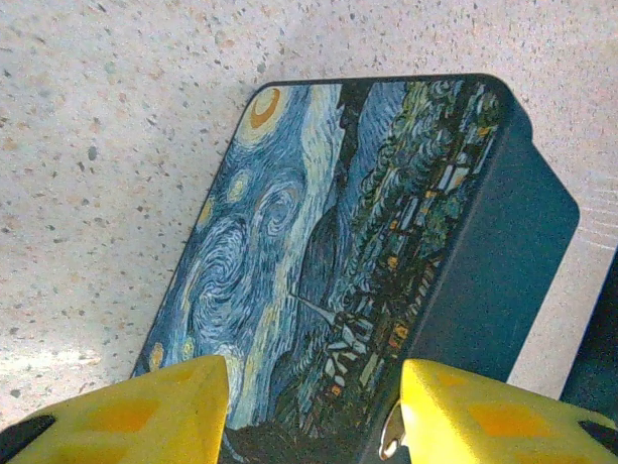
1. Depth reading at the surface at (594, 71), in inches? Digits only.
15
2. distance from camera to the surface at (254, 161), in inches? Digits only.
6
3. I need the depth offset of the surface at (569, 31) relative to the surface at (69, 287), please. [inches] Digits only.
7
